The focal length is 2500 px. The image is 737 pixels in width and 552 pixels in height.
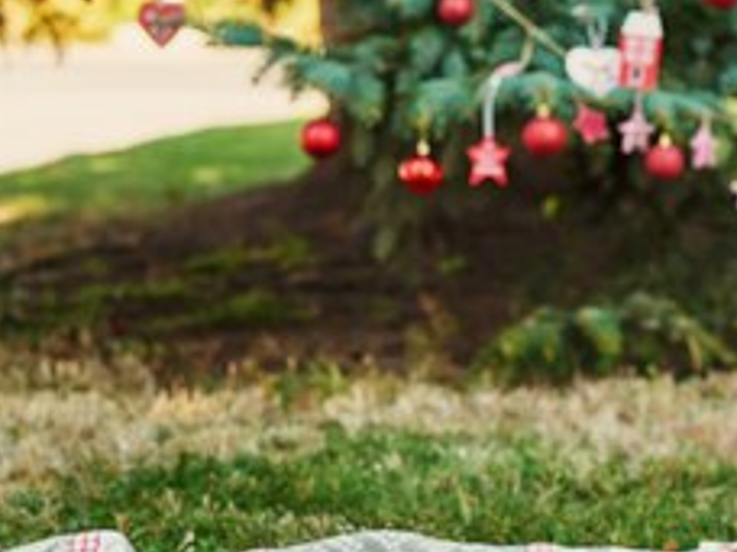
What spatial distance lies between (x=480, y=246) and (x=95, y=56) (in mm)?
16597

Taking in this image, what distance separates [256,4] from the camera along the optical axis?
8.80 m

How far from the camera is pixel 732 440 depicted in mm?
6359

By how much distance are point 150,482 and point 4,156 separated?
10.2 m

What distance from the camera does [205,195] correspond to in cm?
1255

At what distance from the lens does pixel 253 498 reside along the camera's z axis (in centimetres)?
569

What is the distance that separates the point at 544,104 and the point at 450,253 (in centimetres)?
277

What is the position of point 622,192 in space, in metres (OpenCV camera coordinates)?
(0.80, -0.27, 7.89)

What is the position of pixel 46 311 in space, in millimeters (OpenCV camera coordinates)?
(-1128, 126, 8827)

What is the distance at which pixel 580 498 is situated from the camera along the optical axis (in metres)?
5.80

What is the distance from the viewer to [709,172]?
767 cm

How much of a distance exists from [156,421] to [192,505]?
97 centimetres

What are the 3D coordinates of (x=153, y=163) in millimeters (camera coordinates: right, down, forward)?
(-1233, -647, 14473)

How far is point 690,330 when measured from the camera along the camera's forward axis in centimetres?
736

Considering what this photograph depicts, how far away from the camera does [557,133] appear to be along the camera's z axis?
601 cm

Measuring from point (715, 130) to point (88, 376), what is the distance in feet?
6.81

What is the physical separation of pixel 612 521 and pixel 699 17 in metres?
1.86

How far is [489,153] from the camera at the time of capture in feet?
19.7
